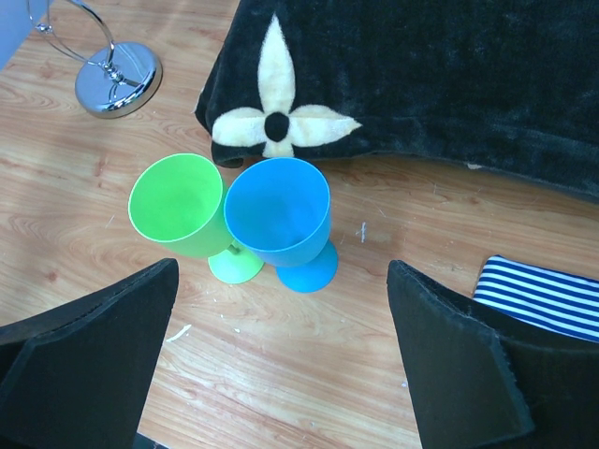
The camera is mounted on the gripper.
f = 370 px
Question: which direction does the striped cloth at <556, 301> have to move sideways to be centered in the pic? Return JSON.
Answer: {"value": "left"}

Question: If the gripper's fingertips can go 470 mm, is the blue cup at <277, 203> too far away to reach in a straight line? Return JSON.
Answer: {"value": false}

Question: If the gripper's fingertips can go 99 mm, is the green cup at <178, 196> close enough to reach in a straight line? Return JSON.
Answer: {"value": false}

Question: Down or up in the picture: which way must the blue cup at <277, 203> go to end up at the striped cloth at <556, 301>? Return JSON.
Answer: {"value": "down"}

Question: Along the gripper's pointing axis, does a displacement of 40 mm bring the fingertips beyond the plane level with the striped cloth at <556, 301>? Return JSON.
Answer: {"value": false}

